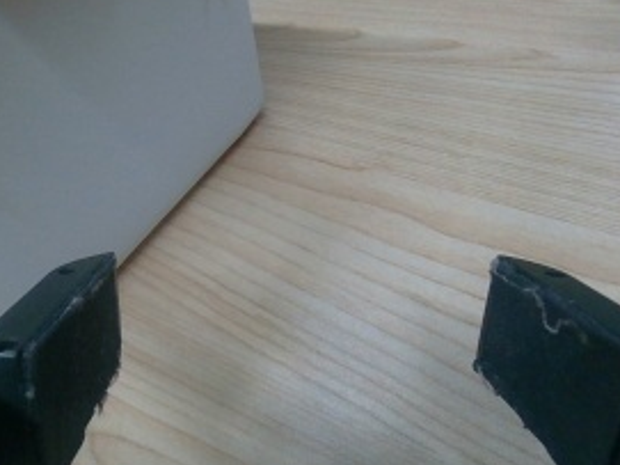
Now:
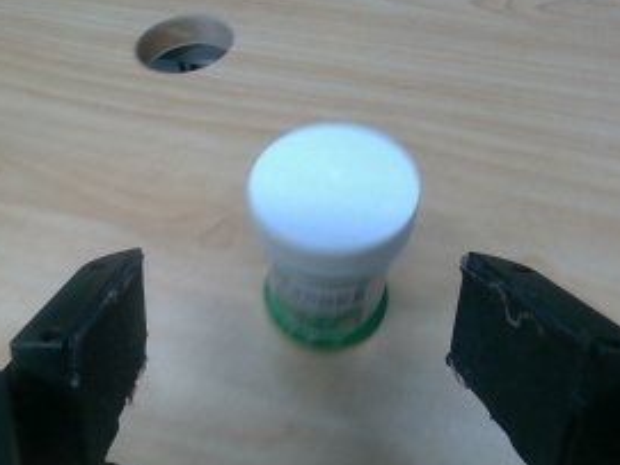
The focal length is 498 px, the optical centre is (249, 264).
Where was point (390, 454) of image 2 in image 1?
out of view
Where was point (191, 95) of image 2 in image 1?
out of view
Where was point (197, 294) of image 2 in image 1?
[575, 18]
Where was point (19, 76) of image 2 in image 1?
out of view
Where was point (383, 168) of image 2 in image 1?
out of view
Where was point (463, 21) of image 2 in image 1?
out of view
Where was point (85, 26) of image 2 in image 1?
out of view
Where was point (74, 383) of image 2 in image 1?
on the gripper
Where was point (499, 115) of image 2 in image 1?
out of view
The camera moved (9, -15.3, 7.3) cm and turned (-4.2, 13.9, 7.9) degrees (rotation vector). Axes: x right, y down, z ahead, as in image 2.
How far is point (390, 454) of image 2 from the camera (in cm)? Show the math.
Match in image 1: out of view, so can't triangulate
Depth ≈ 13.3 cm
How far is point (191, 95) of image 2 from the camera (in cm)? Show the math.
Match in image 1: out of view, so can't triangulate
Depth ≈ 22.5 cm
